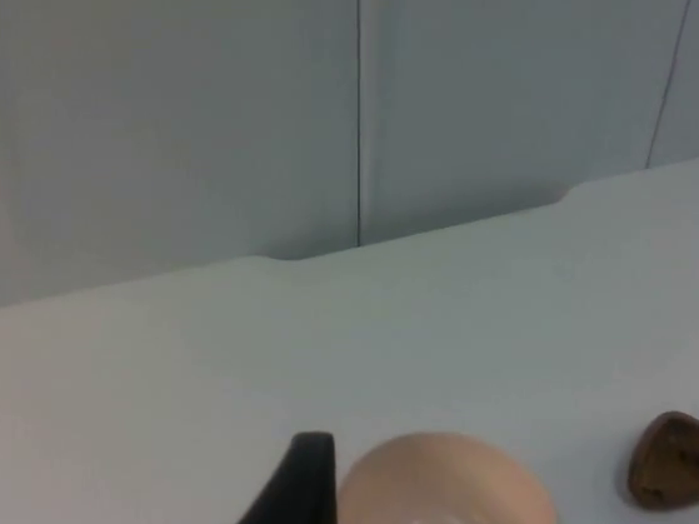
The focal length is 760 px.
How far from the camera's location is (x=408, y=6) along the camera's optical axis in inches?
28.88

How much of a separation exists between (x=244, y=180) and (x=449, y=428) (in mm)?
325

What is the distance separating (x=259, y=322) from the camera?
0.754m

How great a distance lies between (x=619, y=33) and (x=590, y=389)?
409 millimetres

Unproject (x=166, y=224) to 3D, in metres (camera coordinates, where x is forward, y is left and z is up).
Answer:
(0.779, 0.185, 0.038)

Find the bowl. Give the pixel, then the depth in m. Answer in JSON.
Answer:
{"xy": [450, 500], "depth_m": 0.553}

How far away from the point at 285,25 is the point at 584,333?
15.86 inches

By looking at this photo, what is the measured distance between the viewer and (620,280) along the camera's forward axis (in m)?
0.811

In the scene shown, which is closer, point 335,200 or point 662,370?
point 662,370

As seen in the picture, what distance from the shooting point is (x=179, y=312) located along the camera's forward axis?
766mm

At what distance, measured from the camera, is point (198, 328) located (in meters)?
0.746

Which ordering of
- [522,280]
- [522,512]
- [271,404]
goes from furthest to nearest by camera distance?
[522,280] > [271,404] > [522,512]

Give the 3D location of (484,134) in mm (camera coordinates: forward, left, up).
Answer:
(863, -152, 143)

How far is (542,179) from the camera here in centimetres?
93.9

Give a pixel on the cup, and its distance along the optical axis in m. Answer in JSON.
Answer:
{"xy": [685, 460], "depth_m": 0.594}

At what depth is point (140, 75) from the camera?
677 millimetres

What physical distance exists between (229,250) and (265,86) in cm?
18.9

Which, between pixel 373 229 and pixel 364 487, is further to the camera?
pixel 373 229

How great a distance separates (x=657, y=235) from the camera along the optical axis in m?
0.882
